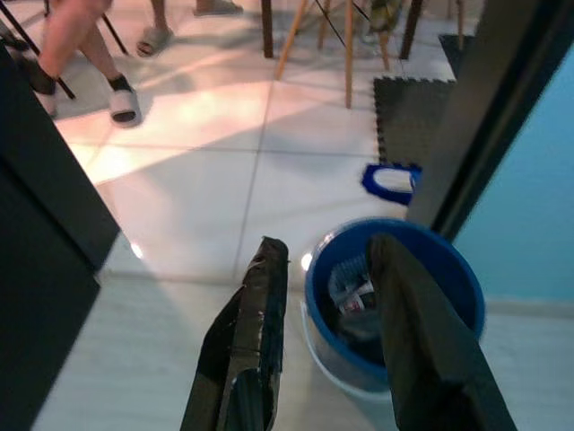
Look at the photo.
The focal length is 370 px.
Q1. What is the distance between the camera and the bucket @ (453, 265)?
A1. 64.2cm

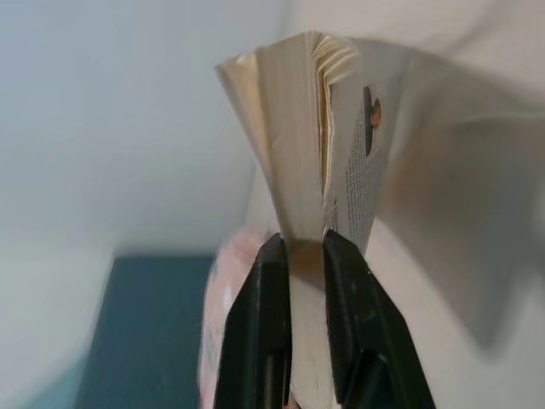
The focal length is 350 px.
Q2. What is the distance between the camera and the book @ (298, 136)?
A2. 9.4cm

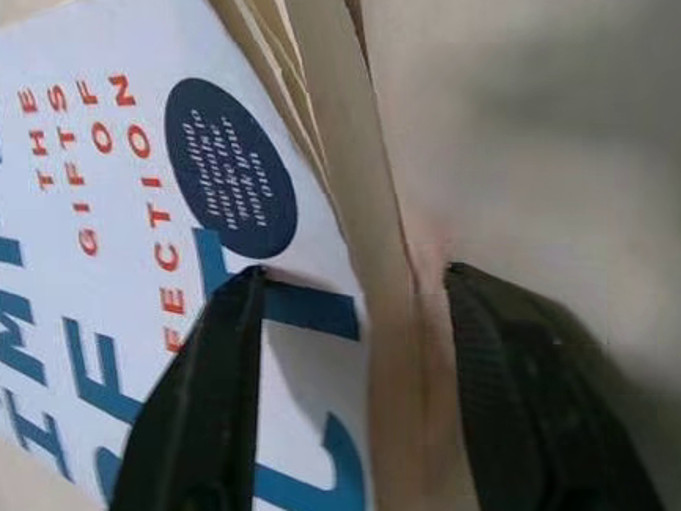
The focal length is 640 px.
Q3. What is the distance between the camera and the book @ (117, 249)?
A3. 13.6cm

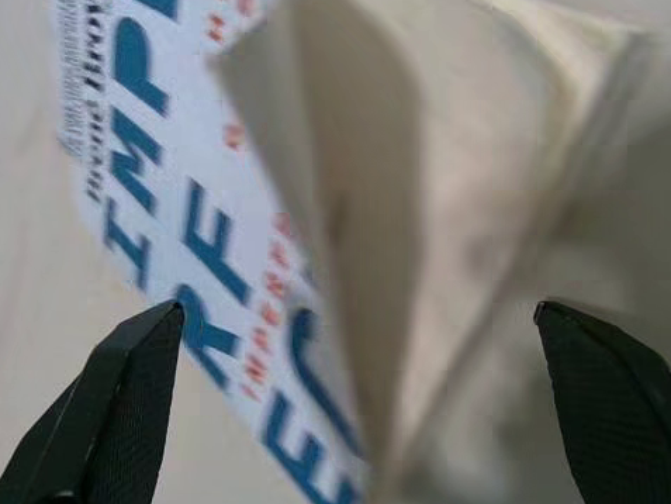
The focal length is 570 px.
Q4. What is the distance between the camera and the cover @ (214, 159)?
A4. 14.1cm

